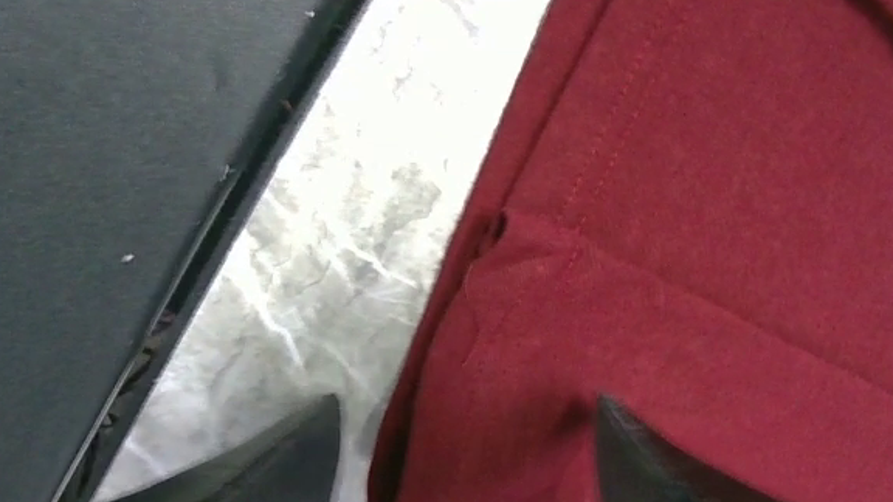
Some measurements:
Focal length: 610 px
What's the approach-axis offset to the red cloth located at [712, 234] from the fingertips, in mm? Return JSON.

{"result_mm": 41}

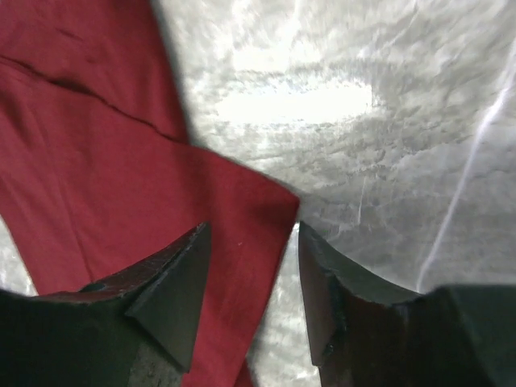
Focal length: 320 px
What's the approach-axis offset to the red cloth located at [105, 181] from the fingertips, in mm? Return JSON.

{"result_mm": 51}

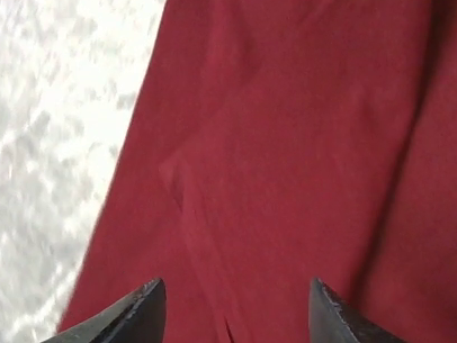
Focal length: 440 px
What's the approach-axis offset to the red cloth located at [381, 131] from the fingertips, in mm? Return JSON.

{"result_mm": 77}

